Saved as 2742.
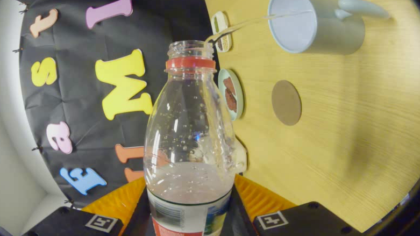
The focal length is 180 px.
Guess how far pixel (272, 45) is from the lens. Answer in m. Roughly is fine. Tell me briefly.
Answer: The distance between the lens and pixel (272, 45) is 0.33 m.
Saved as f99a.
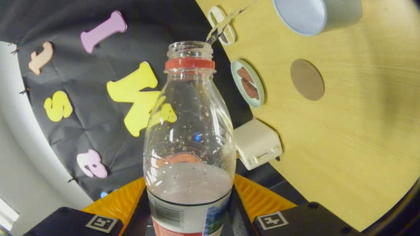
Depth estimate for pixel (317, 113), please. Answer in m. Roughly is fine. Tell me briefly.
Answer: Pixel (317, 113) is at a depth of 0.36 m.
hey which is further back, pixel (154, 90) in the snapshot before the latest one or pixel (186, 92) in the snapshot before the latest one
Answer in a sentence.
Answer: Between pixel (154, 90) in the snapshot before the latest one and pixel (186, 92) in the snapshot before the latest one, the greater distance from the camera belongs to pixel (154, 90) in the snapshot before the latest one.
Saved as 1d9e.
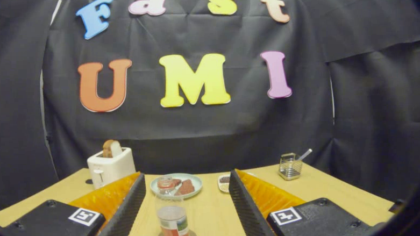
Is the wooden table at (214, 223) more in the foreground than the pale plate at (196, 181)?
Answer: Yep.
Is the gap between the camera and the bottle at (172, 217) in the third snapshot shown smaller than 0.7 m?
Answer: Yep.
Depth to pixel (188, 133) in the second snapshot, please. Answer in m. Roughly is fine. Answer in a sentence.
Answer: Relative to the camera, pixel (188, 133) in the second snapshot sits at a depth of 0.09 m.
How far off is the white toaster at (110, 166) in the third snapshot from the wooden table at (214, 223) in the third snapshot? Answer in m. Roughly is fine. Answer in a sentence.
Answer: The vector from the wooden table at (214, 223) in the third snapshot to the white toaster at (110, 166) in the third snapshot has a length of 0.39 m.
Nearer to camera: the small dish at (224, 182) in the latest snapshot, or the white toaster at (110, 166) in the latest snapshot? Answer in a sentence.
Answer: Between the small dish at (224, 182) in the latest snapshot and the white toaster at (110, 166) in the latest snapshot, the one that comes first in depth is the white toaster.
